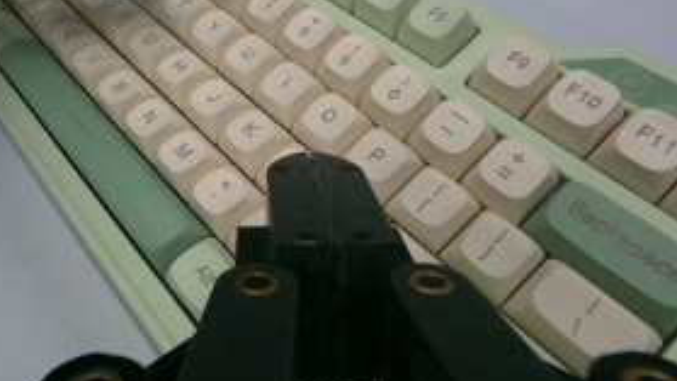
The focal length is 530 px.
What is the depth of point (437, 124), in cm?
14.3
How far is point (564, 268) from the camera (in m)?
0.120
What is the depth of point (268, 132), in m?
0.156
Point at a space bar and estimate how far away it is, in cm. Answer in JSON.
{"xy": [163, 226], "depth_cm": 14.7}
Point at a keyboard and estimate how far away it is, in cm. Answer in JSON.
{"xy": [573, 178], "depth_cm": 13.3}
